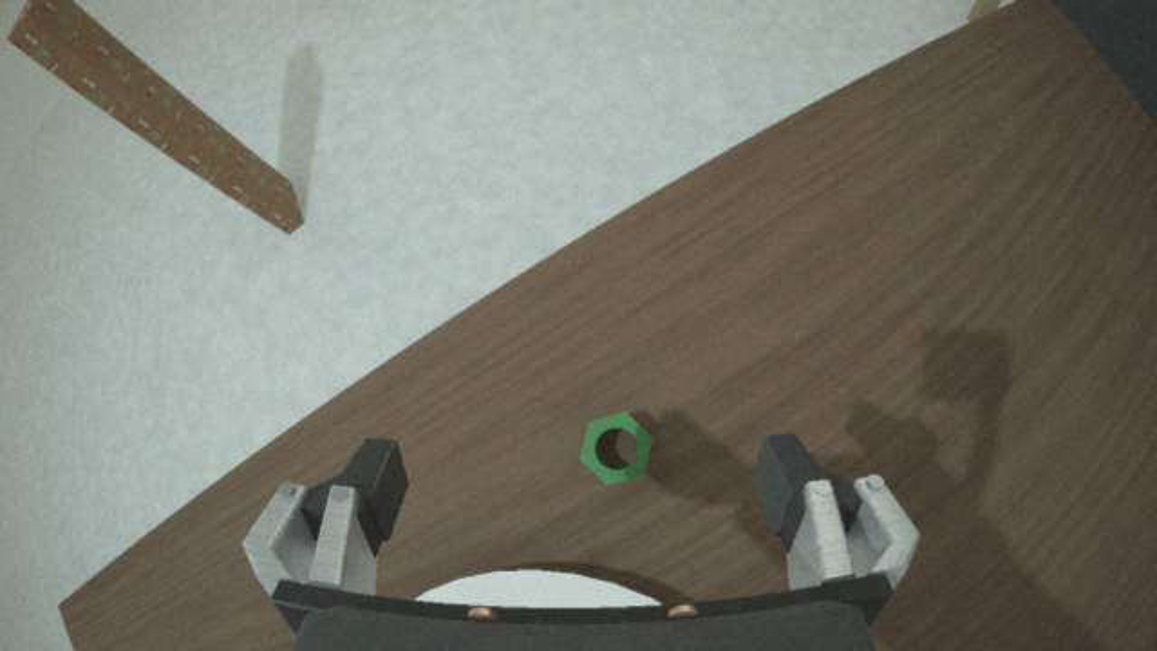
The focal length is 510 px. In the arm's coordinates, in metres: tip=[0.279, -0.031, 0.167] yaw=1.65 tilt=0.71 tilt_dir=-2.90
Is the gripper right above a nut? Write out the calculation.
Nut: pixel (592, 449)
Where the gripper would land if lowered straight down: (615, 456)
Error right in the picture ≈ -0.011 m
Error up in the picture ≈ 0.004 m
Picture right, in the arm's axes = (cos(yaw), sin(yaw)) = (cos(1.65), sin(1.65)) = (-0.079, 0.997)
Picture up, in the arm's axes = (-sin(yaw), cos(yaw)) = (-0.997, -0.079)
Move = error right × picture right + error up × picture up = -0.011 × (-0.079, 0.997) + 0.004 × (-0.997, -0.079) = (-0.003, -0.011) m
New position = tip + move = (0.279, -0.031) + (-0.003, -0.011) = (0.276, -0.042) m
Length of the move = √((-0.003)² + (-0.011)²) = 0.011 m
Lined up (within 0.02 m)? 0.011 < 0.02, so yes
